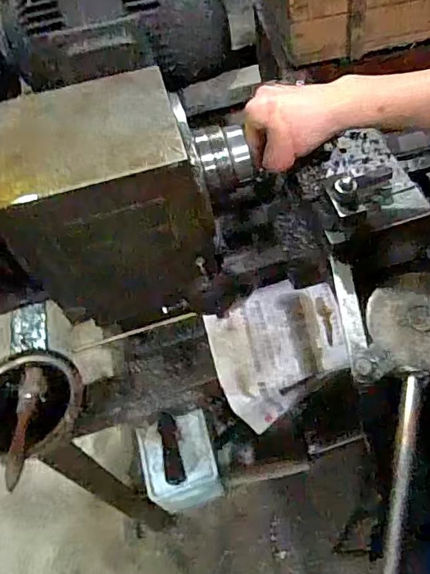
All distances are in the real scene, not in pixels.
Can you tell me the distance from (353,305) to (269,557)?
0.920m

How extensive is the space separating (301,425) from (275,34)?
0.793 meters

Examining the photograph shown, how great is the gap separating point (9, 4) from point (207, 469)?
2.205ft

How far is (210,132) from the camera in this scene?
0.513m

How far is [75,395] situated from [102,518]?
0.801 metres

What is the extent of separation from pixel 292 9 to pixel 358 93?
11.02 inches

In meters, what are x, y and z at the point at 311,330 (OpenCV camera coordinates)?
(0.129, 0.057, 0.633)

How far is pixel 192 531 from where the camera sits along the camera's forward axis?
1.208 m

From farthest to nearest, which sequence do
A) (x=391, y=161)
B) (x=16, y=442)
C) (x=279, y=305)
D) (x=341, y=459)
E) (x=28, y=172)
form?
(x=341, y=459) → (x=279, y=305) → (x=16, y=442) → (x=391, y=161) → (x=28, y=172)

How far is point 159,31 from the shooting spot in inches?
26.94

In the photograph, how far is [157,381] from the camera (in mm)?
656

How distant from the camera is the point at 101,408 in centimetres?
64.0

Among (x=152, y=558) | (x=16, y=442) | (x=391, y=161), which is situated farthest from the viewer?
(x=152, y=558)

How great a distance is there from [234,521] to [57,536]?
1.396 feet

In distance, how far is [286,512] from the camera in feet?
3.857

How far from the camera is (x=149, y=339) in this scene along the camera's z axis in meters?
0.665

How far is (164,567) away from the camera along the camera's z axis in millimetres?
1180

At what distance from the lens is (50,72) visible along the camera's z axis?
0.697 metres

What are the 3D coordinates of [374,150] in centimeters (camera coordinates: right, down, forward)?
(18.2, -15.6, 53.6)

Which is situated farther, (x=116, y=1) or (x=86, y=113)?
(x=116, y=1)

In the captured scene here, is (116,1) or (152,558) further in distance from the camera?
(152,558)

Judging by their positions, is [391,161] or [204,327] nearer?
[391,161]

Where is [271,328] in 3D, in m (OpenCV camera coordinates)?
(0.076, 0.054, 0.635)
